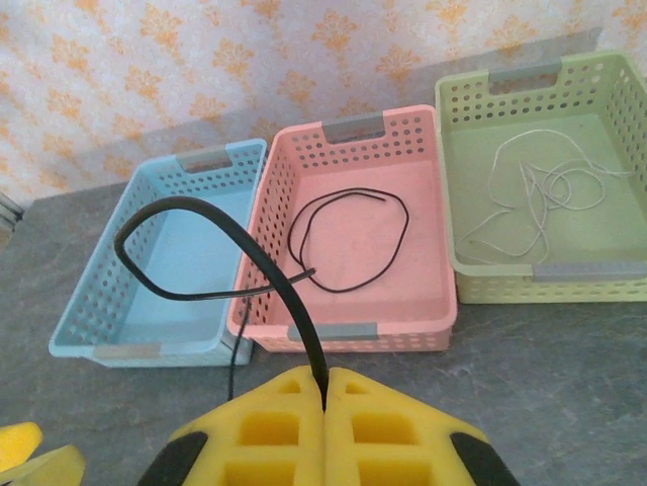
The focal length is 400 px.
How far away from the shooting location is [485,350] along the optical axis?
0.375 metres

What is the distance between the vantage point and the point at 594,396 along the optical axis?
0.329 metres

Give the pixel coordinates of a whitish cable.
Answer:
(537, 192)

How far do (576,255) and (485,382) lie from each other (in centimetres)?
16.4

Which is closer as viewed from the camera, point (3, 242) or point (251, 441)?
point (251, 441)

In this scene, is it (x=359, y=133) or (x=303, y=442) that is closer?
(x=303, y=442)

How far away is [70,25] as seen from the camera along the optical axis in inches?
19.84

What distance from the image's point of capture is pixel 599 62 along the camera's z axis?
0.454m

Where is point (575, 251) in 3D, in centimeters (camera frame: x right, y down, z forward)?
(25.5, 1.2, 40.4)

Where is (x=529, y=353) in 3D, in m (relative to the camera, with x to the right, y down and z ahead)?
(0.186, 0.105, 0.362)

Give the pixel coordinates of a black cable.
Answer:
[253, 257]

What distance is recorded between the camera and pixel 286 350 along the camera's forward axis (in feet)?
1.390

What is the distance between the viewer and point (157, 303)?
519 mm

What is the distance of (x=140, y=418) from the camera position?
43.1cm

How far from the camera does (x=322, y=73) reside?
54.2cm

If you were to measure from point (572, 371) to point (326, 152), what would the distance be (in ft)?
1.245

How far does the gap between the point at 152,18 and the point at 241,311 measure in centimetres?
38.7

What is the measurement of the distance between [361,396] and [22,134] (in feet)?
2.593

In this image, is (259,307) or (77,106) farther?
(77,106)
